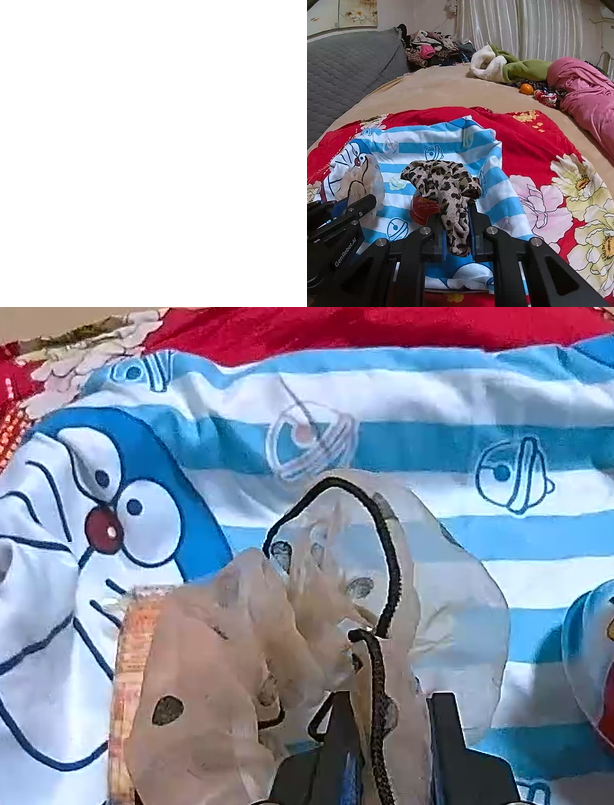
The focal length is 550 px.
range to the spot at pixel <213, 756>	104 millimetres
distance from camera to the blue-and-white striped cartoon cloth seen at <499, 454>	219 millimetres
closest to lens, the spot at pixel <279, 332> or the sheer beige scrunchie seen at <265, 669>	The sheer beige scrunchie seen at <265, 669>
